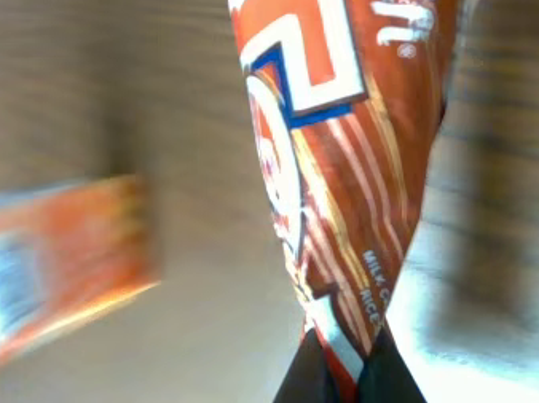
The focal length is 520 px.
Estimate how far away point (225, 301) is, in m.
0.219
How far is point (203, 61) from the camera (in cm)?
20.7
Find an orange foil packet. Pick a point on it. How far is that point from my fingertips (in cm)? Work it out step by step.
Where the fingertips would meet: at (333, 367), depth ≈ 9.5 cm
Orange foil packet: at (18, 262), depth ≈ 18.3 cm
Ahead = object depth − fingertip depth = 18.3 − 9.5 = 8.8 cm
Right of the fingertips ≈ -11.2 cm
Down from the fingertips ≈ -0.5 cm
Total distance = √(ahead² + right² + down²) = √(8.8² + (-11.2)² + (-0.5)²) = 14.3 cm
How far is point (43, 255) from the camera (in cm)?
19.0
